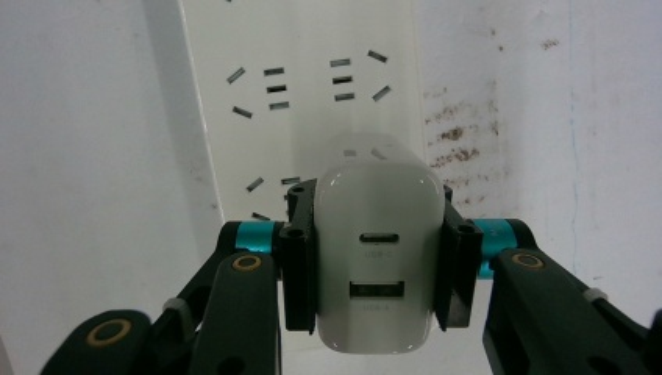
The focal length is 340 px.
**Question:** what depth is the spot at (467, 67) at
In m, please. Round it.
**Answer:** 0.16 m.

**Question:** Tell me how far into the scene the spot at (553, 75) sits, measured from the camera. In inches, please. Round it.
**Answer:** 6 in or so.

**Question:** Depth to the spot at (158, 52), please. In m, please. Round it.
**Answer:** It's about 0.15 m away.

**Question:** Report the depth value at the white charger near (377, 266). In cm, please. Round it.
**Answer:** Roughly 8 cm from the viewpoint.

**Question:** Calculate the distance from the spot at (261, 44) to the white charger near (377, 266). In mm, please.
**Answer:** That's roughly 91 mm.

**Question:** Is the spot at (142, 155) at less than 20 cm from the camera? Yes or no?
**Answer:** yes

